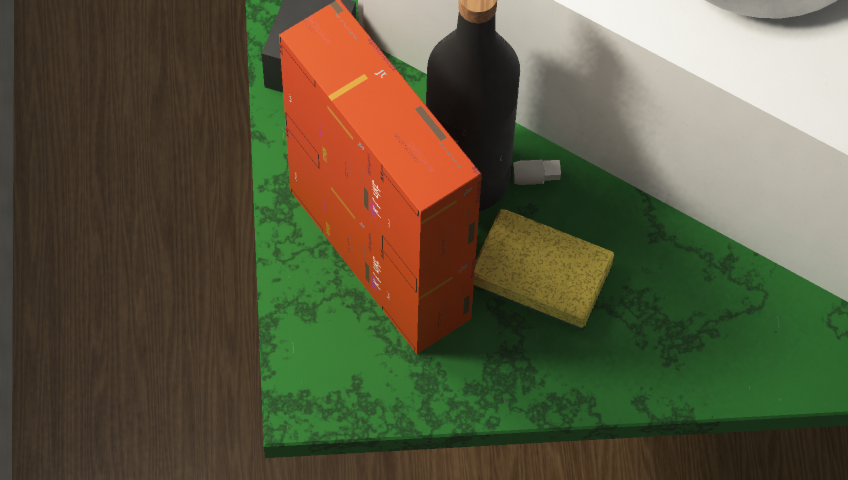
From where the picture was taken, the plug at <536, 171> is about 2.25 meters away.
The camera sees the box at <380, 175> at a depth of 1.99 meters.
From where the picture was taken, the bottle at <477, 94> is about 2.08 meters away.
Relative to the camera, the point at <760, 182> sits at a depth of 2.14 meters.
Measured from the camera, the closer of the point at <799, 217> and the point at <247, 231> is the point at <799, 217>.
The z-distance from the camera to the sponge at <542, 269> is 2.20 meters.
